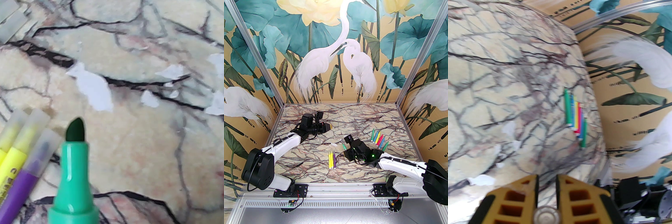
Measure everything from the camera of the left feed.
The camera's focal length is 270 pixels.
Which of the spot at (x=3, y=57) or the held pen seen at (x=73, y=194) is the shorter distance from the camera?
held pen seen at (x=73, y=194)

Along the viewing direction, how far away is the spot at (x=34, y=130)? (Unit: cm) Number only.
19.9

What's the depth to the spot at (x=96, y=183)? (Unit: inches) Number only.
7.4

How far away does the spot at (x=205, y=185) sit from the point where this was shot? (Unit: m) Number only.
0.174

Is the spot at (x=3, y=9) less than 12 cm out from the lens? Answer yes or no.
no

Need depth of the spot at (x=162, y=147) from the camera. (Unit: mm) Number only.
189

